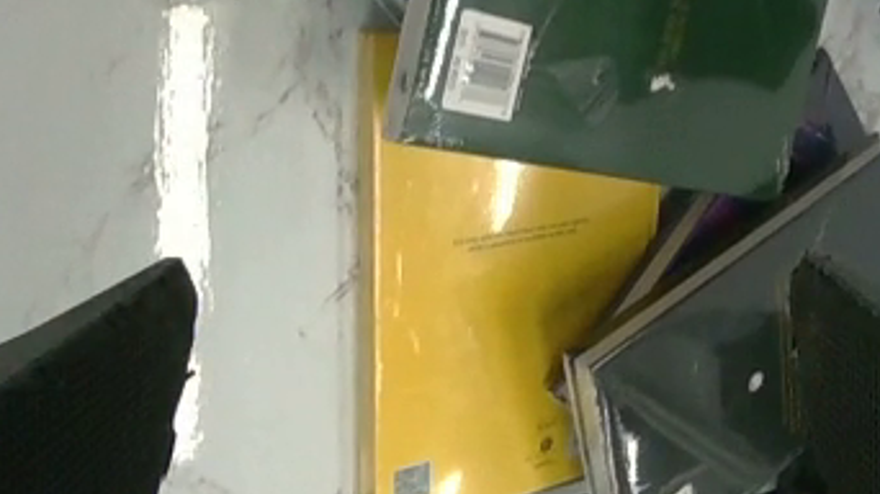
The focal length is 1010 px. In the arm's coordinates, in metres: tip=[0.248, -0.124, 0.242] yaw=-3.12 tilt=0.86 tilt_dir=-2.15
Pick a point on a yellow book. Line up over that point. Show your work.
Yellow book: at (495, 261)
Spot straight below the gripper: (111, 97)
Error right in the picture ≈ 0.146 m
Error up in the picture ≈ -0.080 m
Picture right, in the arm's axes = (cos(yaw), sin(yaw)) = (cos(-3.12), sin(-3.12)) = (-1.000, -0.022)
Picture up, in the arm's axes = (-sin(yaw), cos(yaw)) = (0.022, -1.000)
Move = error right × picture right + error up × picture up = 0.146 × (-1.000, -0.022) + (-0.080) × (0.022, -1.000) = (-0.148, 0.077) m
Target = tip + move = (0.248, -0.124) + (-0.148, 0.077) = (0.100, -0.047) m
Distance to move = √((-0.148)² + 0.077²) = 0.167 m
Lined up to begin with (within 0.02 m)? 0.167 ≥ 0.02, so no
